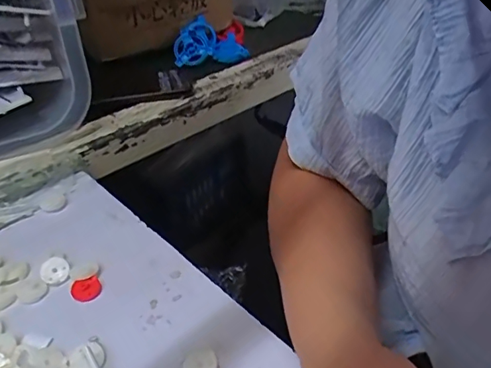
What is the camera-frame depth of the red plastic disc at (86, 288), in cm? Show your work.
Opposite edges: (70, 294), (101, 285)
Actual size parallel to the image plane ≈ 2.6 cm
Apparent size = √((101 - 70)² + (294 - 285)²) = 32 px
Focal length ≈ 490 px
Distance from the camera = focal length · actual size / apparent size = 490 · 2.6 / 32 = 39.8 cm
